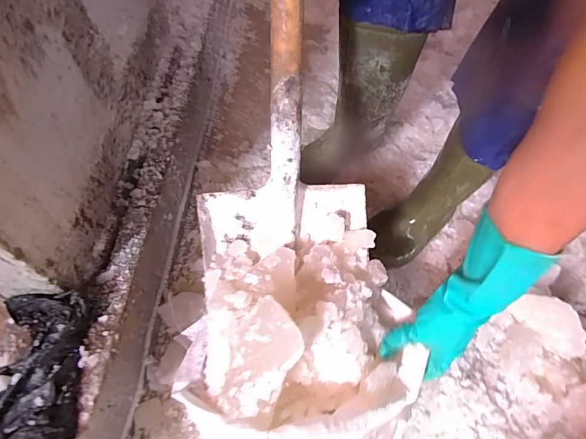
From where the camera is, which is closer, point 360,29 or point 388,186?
point 360,29

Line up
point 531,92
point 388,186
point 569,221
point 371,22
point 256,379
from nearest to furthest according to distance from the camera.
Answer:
point 569,221
point 256,379
point 531,92
point 371,22
point 388,186

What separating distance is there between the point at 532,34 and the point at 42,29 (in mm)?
543

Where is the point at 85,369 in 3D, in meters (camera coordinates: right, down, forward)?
(-0.248, 0.181, 0.451)

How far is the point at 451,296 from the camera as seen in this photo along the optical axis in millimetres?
414

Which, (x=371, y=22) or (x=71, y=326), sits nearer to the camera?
(x=71, y=326)

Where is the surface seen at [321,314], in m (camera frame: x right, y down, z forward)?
(0.033, 0.110, 0.429)

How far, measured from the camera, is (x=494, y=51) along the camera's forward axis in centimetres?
47.0

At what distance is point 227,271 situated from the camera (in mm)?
475

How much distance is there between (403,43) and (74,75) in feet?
1.504

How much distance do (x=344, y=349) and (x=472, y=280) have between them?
156 millimetres

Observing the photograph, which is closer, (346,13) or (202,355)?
(202,355)

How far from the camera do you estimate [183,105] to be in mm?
710

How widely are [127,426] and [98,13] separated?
0.582 m

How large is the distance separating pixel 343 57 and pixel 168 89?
1.129 feet

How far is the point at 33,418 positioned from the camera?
0.410m

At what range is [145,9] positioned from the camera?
0.704 metres

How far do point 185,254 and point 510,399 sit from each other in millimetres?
583

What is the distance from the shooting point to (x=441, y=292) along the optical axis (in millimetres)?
427

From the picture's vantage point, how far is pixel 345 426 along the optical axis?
354 millimetres

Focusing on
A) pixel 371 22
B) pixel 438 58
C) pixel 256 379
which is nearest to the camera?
pixel 256 379

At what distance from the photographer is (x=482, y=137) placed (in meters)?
0.513

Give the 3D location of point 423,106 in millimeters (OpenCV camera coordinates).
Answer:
(344, -298, 989)
